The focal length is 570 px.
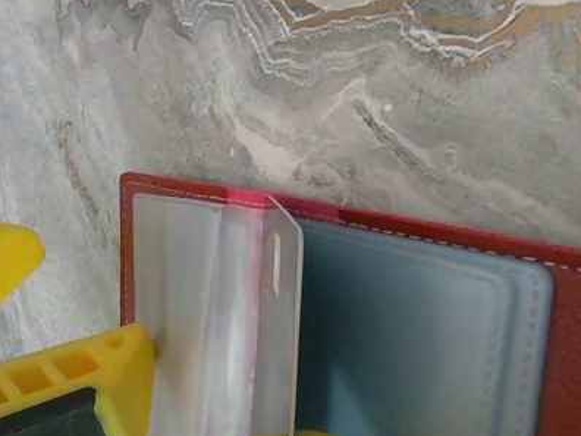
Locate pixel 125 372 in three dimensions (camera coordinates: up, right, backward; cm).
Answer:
(-3.9, -4.2, -14.4)

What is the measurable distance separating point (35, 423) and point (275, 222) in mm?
67

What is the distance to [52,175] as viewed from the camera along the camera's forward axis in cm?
27.4

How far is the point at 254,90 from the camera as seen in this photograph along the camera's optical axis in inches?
5.57

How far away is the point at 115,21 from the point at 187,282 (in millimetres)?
107

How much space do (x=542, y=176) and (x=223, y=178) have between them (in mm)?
88

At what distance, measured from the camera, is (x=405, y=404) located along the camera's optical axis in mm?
97

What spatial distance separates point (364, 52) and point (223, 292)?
0.07 m

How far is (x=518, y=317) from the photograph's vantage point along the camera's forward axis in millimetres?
83

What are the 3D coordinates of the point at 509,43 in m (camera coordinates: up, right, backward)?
(0.026, 0.033, -0.088)

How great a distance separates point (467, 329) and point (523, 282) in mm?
12

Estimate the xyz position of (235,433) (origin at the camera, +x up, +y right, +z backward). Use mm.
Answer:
(-55, -14, -143)

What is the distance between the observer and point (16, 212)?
330 millimetres

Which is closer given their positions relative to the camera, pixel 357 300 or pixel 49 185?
pixel 357 300

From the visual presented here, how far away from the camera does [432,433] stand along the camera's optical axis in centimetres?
9.3

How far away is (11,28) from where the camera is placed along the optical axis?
0.33m

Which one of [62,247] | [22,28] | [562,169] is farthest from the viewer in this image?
[22,28]

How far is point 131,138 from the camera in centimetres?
20.0

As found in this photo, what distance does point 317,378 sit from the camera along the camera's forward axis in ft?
0.38

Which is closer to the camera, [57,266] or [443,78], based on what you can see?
[443,78]

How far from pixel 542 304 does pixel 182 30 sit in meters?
0.13

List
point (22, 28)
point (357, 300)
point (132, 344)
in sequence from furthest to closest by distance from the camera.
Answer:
point (22, 28) > point (132, 344) > point (357, 300)

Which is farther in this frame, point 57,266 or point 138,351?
point 57,266
